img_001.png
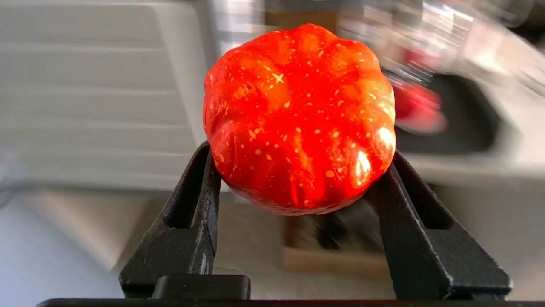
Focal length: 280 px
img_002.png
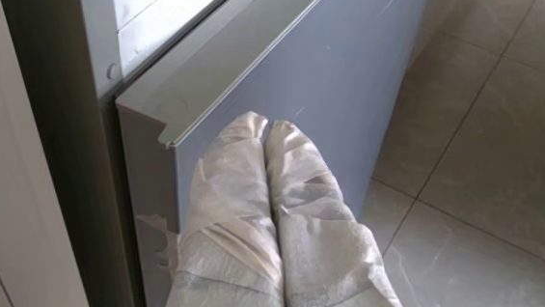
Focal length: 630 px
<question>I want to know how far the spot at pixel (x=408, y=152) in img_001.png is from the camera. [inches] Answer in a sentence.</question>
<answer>From the lens, the spot at pixel (x=408, y=152) in img_001.png is about 19.5 inches away.</answer>
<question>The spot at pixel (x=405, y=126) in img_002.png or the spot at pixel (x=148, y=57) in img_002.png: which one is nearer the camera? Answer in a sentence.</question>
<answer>Checking the spot at pixel (x=405, y=126) in img_002.png against the spot at pixel (x=148, y=57) in img_002.png, the one with less depth is the spot at pixel (x=148, y=57) in img_002.png.</answer>
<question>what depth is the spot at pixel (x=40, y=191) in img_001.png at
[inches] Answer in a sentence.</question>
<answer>The spot at pixel (x=40, y=191) in img_001.png has a depth from the camera of 19.5 inches.</answer>
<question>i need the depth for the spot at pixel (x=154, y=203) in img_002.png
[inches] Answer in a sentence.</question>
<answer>The distance from the camera to the spot at pixel (x=154, y=203) in img_002.png is 17.5 inches.</answer>
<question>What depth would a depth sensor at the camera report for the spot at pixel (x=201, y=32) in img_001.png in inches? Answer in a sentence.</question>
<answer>The z-distance from the camera to the spot at pixel (x=201, y=32) in img_001.png is 12.6 inches.</answer>
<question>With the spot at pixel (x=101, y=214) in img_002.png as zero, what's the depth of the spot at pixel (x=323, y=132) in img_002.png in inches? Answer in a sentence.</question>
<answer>Taking the spot at pixel (x=101, y=214) in img_002.png as the reference, the spot at pixel (x=323, y=132) in img_002.png is farther away by 9.1 inches.</answer>
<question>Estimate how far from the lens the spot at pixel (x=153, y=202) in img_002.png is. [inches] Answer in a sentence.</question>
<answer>From where the picture was taken, the spot at pixel (x=153, y=202) in img_002.png is about 17.5 inches away.</answer>
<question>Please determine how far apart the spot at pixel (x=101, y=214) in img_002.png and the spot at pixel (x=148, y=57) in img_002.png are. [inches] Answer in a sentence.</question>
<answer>Measured point to point, the spot at pixel (x=101, y=214) in img_002.png and the spot at pixel (x=148, y=57) in img_002.png are 5.2 inches apart.</answer>
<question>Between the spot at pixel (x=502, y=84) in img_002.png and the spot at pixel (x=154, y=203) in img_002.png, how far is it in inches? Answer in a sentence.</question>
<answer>Measured in 3D, the distance from the spot at pixel (x=154, y=203) in img_002.png to the spot at pixel (x=502, y=84) in img_002.png is 56.6 inches.</answer>
